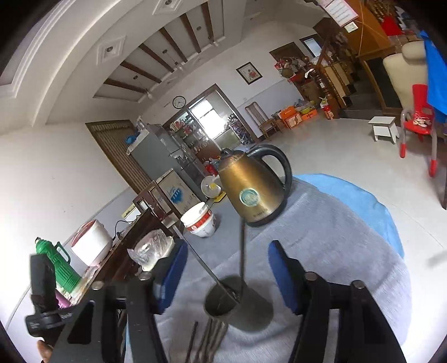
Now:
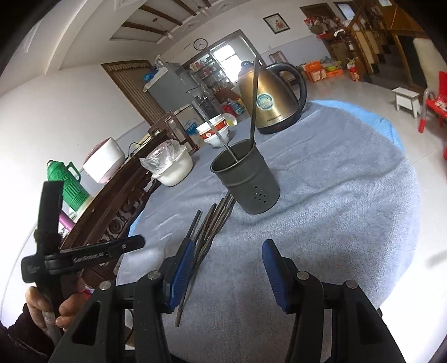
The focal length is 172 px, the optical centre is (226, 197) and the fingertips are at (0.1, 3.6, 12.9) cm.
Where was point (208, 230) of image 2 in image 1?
[209, 344]
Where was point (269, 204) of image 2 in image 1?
[263, 324]
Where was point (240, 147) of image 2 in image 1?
[230, 280]
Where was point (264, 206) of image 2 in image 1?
[259, 326]
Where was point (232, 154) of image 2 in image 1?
[224, 287]
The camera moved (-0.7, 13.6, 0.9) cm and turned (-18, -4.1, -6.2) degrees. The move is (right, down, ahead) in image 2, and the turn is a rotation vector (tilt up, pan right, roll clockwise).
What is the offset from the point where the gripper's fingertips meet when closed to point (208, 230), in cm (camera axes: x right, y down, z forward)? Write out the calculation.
Match in image 1: (209, 344)
Lens distortion: too large to triangulate
Depth by eye ≈ 31.4 cm
Right of the camera = (x − centre x) × depth ÷ focal length = (208 − 226) × 31.4 ÷ 172 = -3.3 cm
Down from the camera = (y − centre y) × depth ÷ focal length = (230 − 197) × 31.4 ÷ 172 = 6.0 cm
From the fingertips = (right, down, depth) − fingertips = (-3.3, 6.0, 31.4) − (0.1, 3.6, 12.9) = (-3.4, 2.4, 18.5) cm
Between the fingers? no
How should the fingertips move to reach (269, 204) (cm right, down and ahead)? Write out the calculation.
Match in image 1: (263, 324)
Lens distortion: too large to triangulate
Depth by eye ≈ 26.7 cm
Right of the camera = (x − centre x) × depth ÷ focal length = (269 − 226) × 26.7 ÷ 172 = 6.7 cm
Down from the camera = (y − centre y) × depth ÷ focal length = (204 − 197) × 26.7 ÷ 172 = 1.1 cm
From the fingertips = (right, down, depth) − fingertips = (6.7, 1.1, 26.7) − (0.1, 3.6, 12.9) = (6.6, -2.5, 13.8) cm
Between the fingers? no
